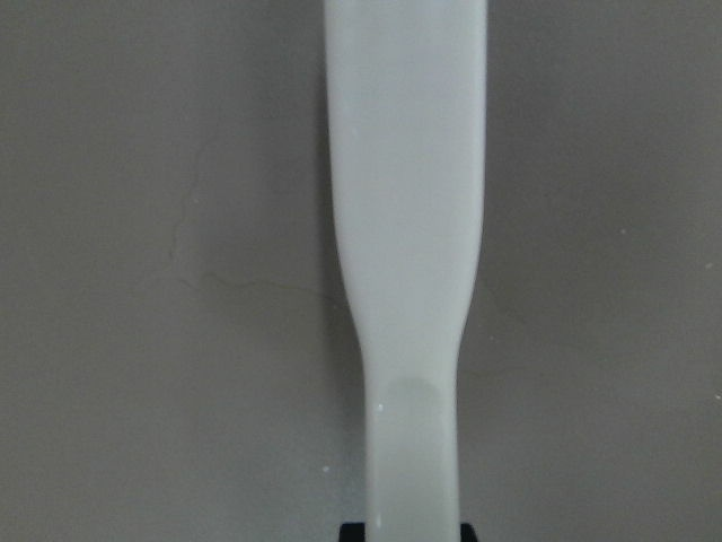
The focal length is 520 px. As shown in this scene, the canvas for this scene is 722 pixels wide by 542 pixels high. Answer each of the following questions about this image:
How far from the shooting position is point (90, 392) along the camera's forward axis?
238mm

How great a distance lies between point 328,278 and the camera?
226 mm

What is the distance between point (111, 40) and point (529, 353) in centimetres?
22.0

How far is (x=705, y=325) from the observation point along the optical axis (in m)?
0.226

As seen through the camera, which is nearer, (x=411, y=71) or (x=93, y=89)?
(x=411, y=71)

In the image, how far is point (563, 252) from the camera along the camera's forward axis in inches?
8.74

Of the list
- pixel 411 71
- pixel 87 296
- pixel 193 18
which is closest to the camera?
pixel 411 71

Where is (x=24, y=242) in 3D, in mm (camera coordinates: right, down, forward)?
(-147, -12, 227)

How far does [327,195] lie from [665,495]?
0.205m

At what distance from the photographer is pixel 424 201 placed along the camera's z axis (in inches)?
5.71

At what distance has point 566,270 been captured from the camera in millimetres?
223

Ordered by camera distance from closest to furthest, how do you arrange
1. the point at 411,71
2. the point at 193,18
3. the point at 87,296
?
the point at 411,71
the point at 193,18
the point at 87,296

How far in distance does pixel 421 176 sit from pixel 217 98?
0.113m

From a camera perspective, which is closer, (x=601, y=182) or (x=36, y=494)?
(x=601, y=182)

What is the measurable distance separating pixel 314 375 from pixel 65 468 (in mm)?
127

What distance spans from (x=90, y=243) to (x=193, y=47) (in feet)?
0.308

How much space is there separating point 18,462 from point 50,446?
1.8 cm

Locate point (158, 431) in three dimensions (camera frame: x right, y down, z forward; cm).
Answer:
(-9.4, 7.5, 24.0)

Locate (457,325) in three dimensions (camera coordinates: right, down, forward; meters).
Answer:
(0.028, 0.016, 0.152)

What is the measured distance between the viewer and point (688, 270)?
22.2 centimetres

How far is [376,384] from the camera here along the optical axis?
0.487 feet

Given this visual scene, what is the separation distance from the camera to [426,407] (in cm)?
14.8
